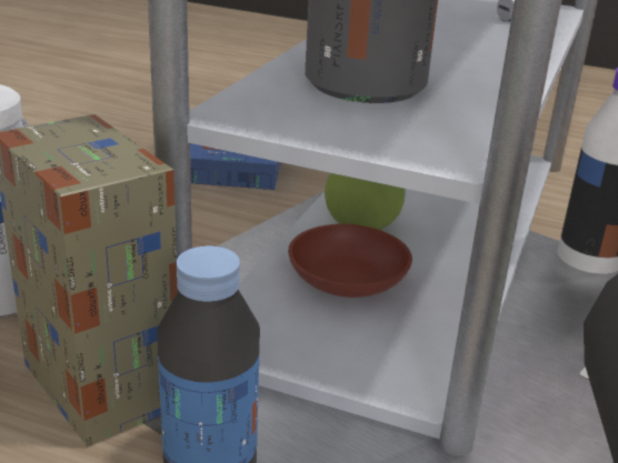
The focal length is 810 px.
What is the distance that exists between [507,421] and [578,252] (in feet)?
0.708

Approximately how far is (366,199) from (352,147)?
21.0cm

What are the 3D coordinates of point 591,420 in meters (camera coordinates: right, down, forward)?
(0.176, 0.117, 0.501)

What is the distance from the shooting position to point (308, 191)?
0.770 meters

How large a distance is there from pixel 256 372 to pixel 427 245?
288 mm

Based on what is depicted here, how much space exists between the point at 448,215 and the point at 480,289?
30.7cm

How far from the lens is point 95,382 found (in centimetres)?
44.4

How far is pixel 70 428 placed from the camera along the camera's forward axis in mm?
474

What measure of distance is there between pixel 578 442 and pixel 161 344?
25.8 centimetres

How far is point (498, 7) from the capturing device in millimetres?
707

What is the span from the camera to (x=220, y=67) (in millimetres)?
1095

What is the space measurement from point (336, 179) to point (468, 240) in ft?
0.406

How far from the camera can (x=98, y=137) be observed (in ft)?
1.473

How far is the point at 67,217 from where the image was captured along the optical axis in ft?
1.285

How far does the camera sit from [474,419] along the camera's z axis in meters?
0.456

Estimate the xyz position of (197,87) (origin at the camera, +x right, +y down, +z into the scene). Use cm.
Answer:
(-13.9, -17.9, 101.7)

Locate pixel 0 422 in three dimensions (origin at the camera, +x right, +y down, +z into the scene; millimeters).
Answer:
(-179, 111, 475)

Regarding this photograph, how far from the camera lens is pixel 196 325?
0.388 meters
